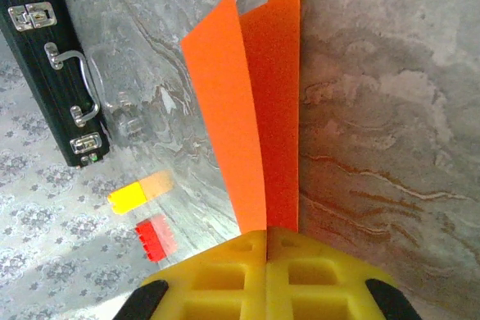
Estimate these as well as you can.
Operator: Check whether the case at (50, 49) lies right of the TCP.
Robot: No
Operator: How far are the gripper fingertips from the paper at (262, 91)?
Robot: Roughly 4.6 centimeters
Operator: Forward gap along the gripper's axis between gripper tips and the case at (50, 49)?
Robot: Roughly 31.6 centimeters
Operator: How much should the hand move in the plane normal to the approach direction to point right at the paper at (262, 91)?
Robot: 0.1 centimeters to the left, 3.8 centimeters up
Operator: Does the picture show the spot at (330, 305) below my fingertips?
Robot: Yes
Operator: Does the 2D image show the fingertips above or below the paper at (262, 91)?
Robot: Below
